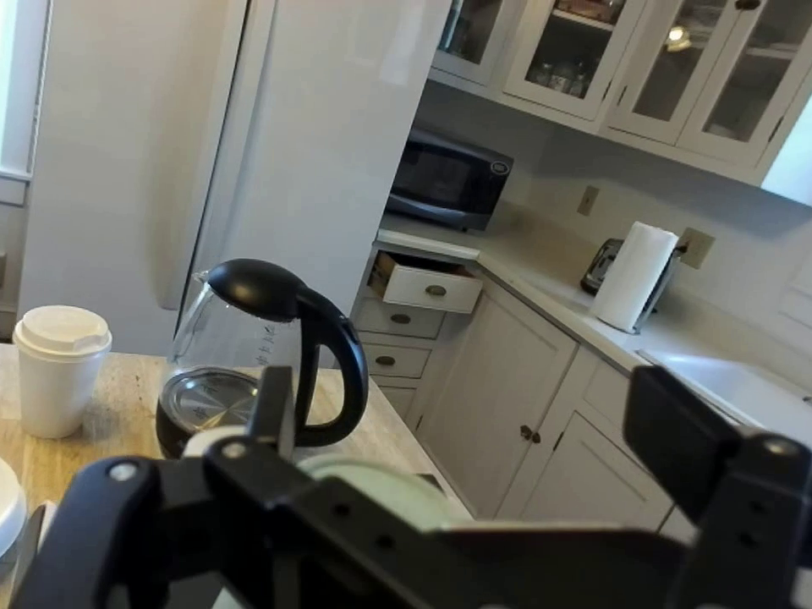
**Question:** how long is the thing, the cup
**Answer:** 5.4 inches.

